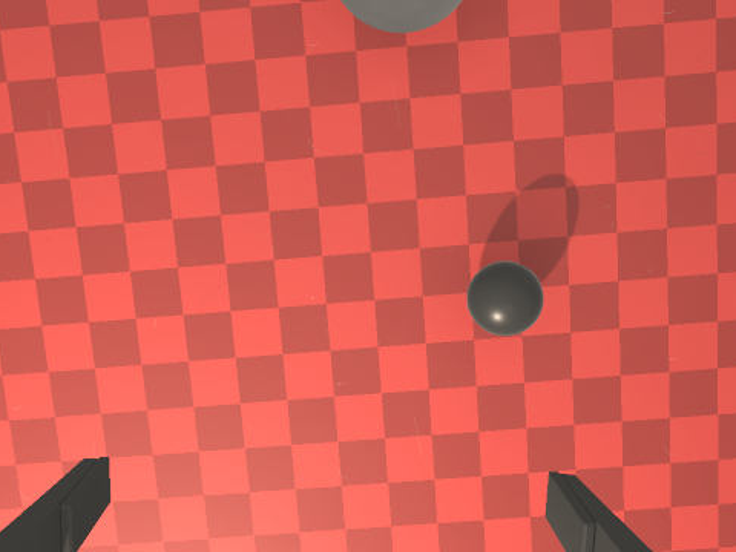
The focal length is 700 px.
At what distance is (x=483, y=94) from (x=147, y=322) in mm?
226

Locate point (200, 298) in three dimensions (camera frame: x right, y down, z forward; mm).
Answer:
(-95, 13, 391)

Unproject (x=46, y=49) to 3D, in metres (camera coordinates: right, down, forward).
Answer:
(-0.174, -0.123, 0.368)

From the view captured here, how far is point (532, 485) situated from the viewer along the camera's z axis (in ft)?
1.36

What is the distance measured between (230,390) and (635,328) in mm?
233

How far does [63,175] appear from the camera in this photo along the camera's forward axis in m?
0.38

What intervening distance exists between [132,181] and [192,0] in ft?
0.34

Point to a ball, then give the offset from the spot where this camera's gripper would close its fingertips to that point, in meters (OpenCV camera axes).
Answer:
(505,298), offset (0.079, -0.039, 0.191)

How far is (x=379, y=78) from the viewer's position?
14.86 inches

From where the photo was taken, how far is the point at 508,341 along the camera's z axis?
1.314 feet

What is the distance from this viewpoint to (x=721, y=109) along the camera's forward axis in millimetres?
387

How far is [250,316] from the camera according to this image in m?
0.39

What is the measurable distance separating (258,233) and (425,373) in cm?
12.4

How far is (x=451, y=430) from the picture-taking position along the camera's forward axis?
0.41 m

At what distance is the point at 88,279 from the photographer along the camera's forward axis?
38.7 cm
